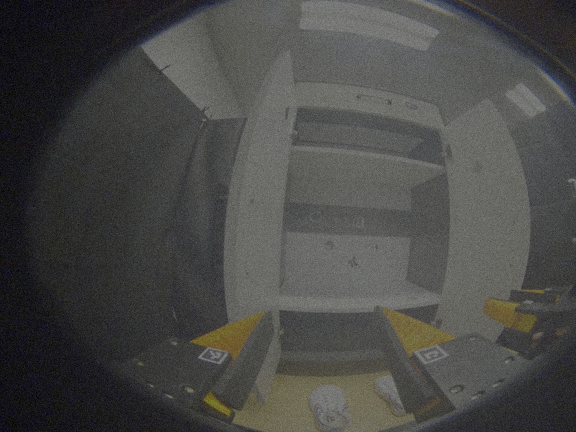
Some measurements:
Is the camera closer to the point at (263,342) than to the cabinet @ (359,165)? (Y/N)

Y

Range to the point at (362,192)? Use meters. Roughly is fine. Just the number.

0.76

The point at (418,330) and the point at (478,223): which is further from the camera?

point at (478,223)

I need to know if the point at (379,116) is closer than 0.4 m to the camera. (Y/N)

N

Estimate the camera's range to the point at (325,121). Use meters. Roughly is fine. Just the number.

0.63

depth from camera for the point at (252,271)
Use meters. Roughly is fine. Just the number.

0.26

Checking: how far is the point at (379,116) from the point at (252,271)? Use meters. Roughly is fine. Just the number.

0.66

